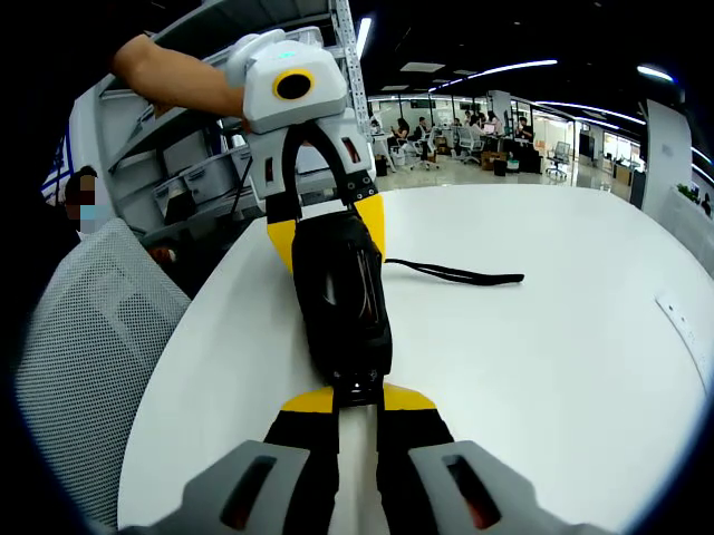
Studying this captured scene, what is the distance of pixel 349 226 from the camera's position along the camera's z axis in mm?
130

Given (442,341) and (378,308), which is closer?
(378,308)

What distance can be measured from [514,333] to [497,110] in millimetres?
6045

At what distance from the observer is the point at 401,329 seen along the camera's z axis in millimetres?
171

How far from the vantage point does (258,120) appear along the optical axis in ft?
0.413

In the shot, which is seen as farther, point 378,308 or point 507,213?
point 507,213

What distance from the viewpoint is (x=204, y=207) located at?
954 millimetres

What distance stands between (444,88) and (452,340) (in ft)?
21.515

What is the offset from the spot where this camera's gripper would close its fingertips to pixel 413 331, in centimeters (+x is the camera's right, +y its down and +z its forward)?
(3.5, -2.1, 4.2)

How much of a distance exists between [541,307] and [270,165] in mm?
248

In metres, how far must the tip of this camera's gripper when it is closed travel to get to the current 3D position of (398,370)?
0.027

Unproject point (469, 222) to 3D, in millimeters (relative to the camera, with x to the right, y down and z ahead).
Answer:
(153, -76, 304)

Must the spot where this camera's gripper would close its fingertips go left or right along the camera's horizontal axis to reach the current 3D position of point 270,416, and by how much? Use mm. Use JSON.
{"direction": "left", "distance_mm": 62}

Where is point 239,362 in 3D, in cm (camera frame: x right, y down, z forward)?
(-9.7, 6.9, 16.2)

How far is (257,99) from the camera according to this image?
116 mm

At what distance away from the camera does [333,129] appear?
0.501ft

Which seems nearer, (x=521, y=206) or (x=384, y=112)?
(x=521, y=206)

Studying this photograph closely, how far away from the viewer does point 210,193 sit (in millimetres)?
1058

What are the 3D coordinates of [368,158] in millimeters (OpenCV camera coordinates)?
(6, -88, 162)

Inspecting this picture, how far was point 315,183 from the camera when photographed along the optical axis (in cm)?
87.9

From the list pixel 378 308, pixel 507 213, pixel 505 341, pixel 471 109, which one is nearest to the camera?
pixel 378 308

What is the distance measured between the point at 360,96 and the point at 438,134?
502.0cm

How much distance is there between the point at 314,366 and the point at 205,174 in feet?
4.310

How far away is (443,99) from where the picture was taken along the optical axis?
442.9 cm

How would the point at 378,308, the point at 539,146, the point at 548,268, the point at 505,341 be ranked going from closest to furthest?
the point at 378,308 → the point at 505,341 → the point at 548,268 → the point at 539,146

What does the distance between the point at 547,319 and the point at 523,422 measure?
0.310 feet

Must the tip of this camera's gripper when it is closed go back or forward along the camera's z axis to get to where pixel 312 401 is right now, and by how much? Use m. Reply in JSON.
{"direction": "back", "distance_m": 0.037}
